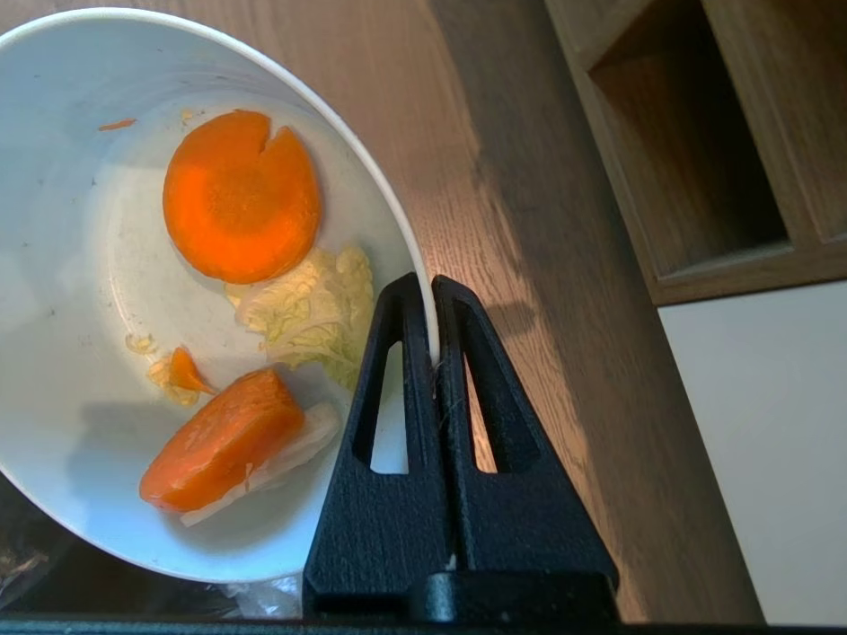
(1) In the photo, does the scraps lie right or left of the dish @ column 10, row 285?
Solution: Right
(2) Is the scraps narrow enough to fit in a gripper that opens to 9cm? Reply YES or NO.
Solution: YES
